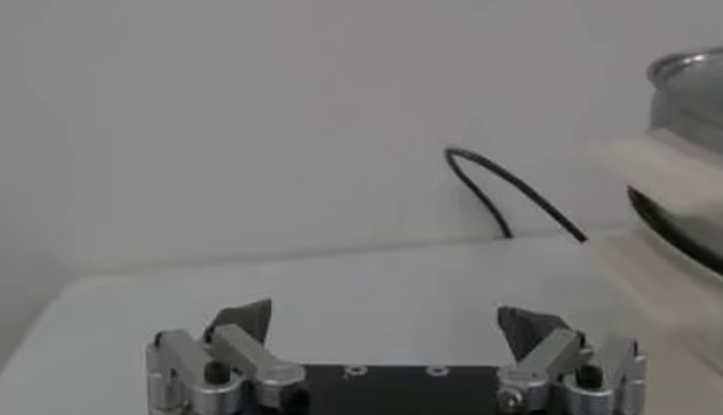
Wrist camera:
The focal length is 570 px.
(1) Estimate depth: the spot at (710, 163). Measure in m. Roughly is fine.
Solution: approx. 0.26 m
(2) What's the range from the camera to the side handle at (672, 174) in m? Roughly is fine.
Solution: approx. 0.26 m
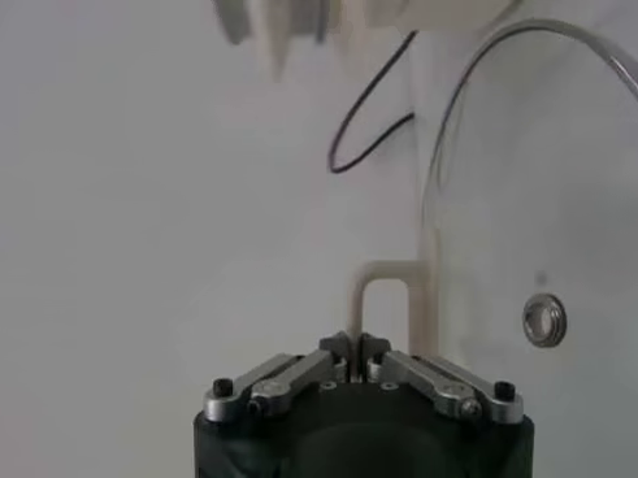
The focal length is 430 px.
(3) Estimate depth: the spot at (637, 83). Measure in m. Roughly is fine.
Solution: approx. 0.20 m
(4) What's the range from the camera to the spot at (333, 96) in m? Roughly is fine.
Solution: approx. 0.60 m
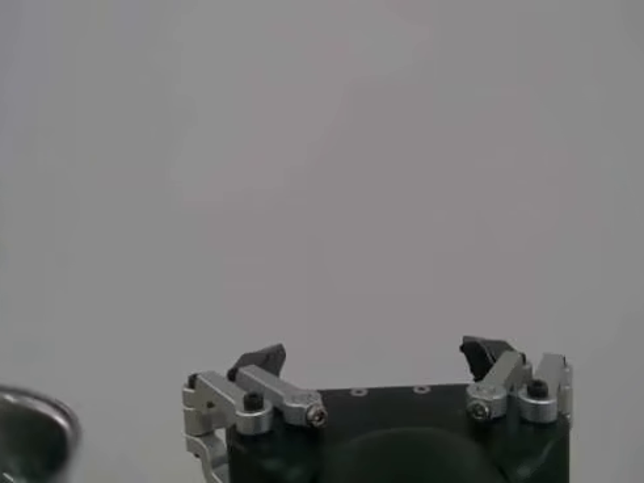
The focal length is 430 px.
(5) Estimate depth: the spot at (634, 418). Measure in m. Roughly is fine.
Solution: approx. 0.41 m
(6) What's the range from the camera to the plain wall at (349, 158) in m? Roughly is fine.
Solution: approx. 0.47 m
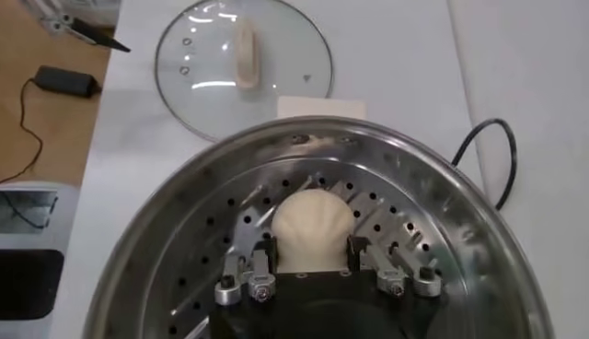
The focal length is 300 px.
(7) Estimate depth: the perforated floor at (193, 266). Measure in m. Roughly is fine.
Solution: approx. 0.25 m
(8) What's the range from the camera to the spot at (190, 89) in m? Roughly is fine.
Solution: approx. 0.46 m
